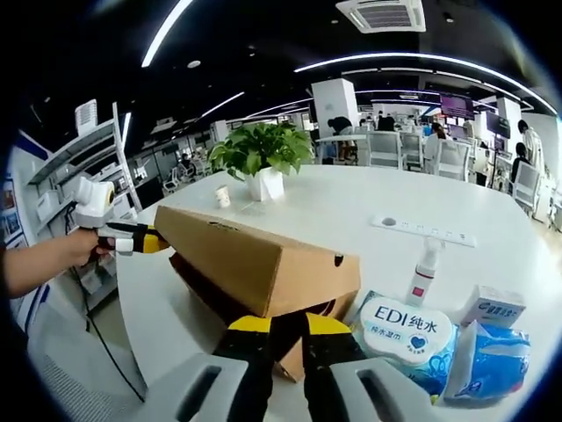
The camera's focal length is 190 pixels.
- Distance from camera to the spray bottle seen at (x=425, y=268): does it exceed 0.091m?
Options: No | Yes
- Yes
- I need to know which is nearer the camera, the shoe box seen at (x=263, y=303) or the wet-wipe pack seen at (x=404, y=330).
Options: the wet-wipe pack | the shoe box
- the shoe box
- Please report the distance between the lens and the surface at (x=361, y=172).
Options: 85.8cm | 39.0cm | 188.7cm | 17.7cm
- 85.8cm
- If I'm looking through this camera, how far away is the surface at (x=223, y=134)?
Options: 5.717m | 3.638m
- 5.717m
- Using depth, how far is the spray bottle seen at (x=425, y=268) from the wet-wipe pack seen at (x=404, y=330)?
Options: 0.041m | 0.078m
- 0.078m
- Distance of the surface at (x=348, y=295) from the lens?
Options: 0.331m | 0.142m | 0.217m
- 0.217m
